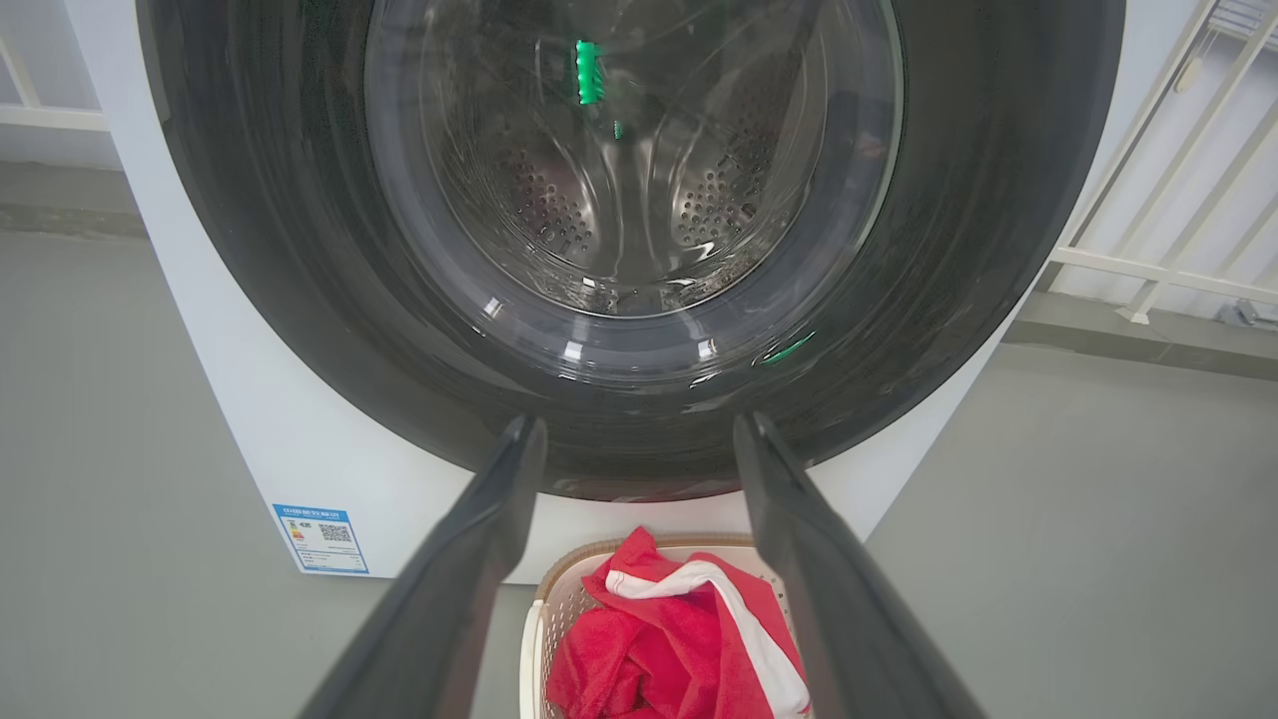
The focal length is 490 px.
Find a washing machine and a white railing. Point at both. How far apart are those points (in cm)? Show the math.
Washing machine: pixel (374, 191), depth ~ 27.9 cm
White railing: pixel (1151, 268), depth ~ 103.2 cm
Gap in the image plane ~ 129.7 cm
Depth gap = 103.2 - 27.9 = 75.3 cm
Straight-line distance = sqrt(gap in the image plane**2 + depth gap**2) = sqrt(129.7**2 + 75.3**2) = 150.0 cm
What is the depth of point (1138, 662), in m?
0.54
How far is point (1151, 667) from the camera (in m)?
0.54
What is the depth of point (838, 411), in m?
0.33
